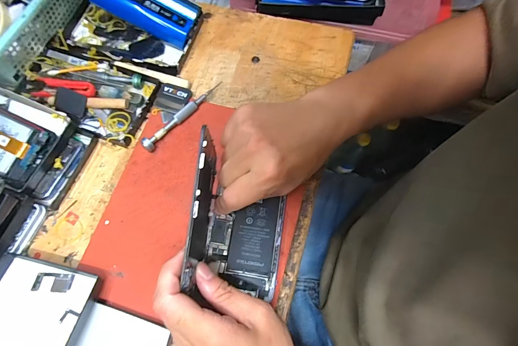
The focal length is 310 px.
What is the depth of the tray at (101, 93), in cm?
39.7
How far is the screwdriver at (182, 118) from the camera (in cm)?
37.6
